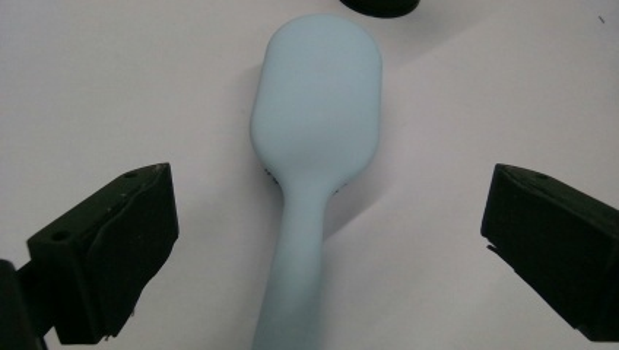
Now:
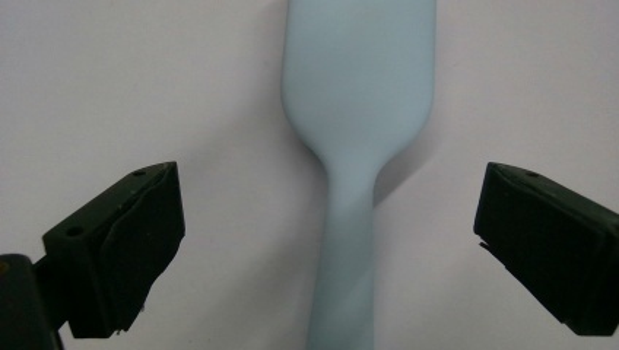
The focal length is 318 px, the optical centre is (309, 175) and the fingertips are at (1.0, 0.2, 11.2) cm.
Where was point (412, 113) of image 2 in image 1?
[360, 147]
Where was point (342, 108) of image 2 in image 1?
[301, 139]
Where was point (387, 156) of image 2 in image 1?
[339, 180]
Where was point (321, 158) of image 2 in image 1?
[280, 181]
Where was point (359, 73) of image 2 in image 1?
[318, 112]
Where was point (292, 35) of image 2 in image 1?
[264, 81]
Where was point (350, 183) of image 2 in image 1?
[303, 202]
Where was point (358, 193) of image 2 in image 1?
[310, 211]
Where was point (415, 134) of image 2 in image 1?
[365, 164]
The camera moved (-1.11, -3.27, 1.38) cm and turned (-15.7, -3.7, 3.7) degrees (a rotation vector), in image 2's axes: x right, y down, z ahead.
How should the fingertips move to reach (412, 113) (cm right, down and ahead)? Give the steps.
In image 1: (360, 147)
Lens distortion: small
Without the rotation = (360, 147) rotated by (15.7, 3.7, -3.7) degrees = (381, 49)
Disparity in y = 49 - 113 = -64 px
Pixels from centre = 49 - 175 = -126 px
Depth = (focal length · move down - pixels from centre · move ahead) / disparity = (318 · (-3.27) - (-126) · 1.38) / (-64) = (-1039.86 - (-173.88)) / (-64) = -865.98 / (-64) = 13.5 cm
Right of the camera = (x - centre x) · depth / focal length = (412 - 309) · 13.5 / 318 = 4.4 cm
Down from the camera = (y - centre y) · depth / focal length = (113 - 175) · 13.5 / 318 = -2.6 cm
From the fingertips = (right, down, depth) - fingertips = (4.4, -2.6, 13.5) - (1.0, 0.2, 11.2) = (3.4, -2.8, 2.3) cm
Between the fingers? no
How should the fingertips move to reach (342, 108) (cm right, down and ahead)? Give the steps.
In image 1: (301, 139)
Lens distortion: small
Without the rotation = (301, 139) rotated by (15.7, 3.7, -3.7) degrees = (316, 45)
Disparity in y = 45 - 108 = -63 px
Pixels from centre = 45 - 175 = -130 px
Depth = (focal length · move down - pixels from centre · move ahead) / disparity = (318 · (-3.27) - (-130) · 1.38) / (-63) = (-1039.86 - (-179.4)) / (-63) = -860.46 / (-63) = 13.7 cm
Right of the camera = (x - centre x) · depth / focal length = (342 - 309) · 13.7 / 318 = 1.4 cm
Down from the camera = (y - centre y) · depth / focal length = (108 - 175) · 13.7 / 318 = -2.9 cm
From the fingertips = (right, down, depth) - fingertips = (1.4, -2.9, 13.7) - (1.0, 0.2, 11.2) = (0.4, -3.1, 2.5) cm
Between the fingers? no
